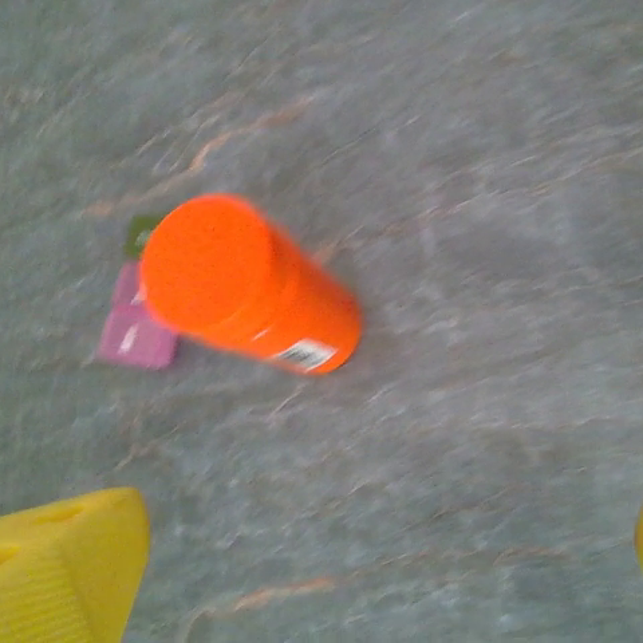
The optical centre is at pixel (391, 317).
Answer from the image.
Please determine the vector pointing from the gripper's fingertips to the white label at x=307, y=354, with components in mm along the camera axes (x right, y up, z forward).
(-37, 19, 139)
Tell me the x, y and z of the orange bottle as seen from the camera, in mm, with x right, y up, z forward.
(-55, 12, 177)
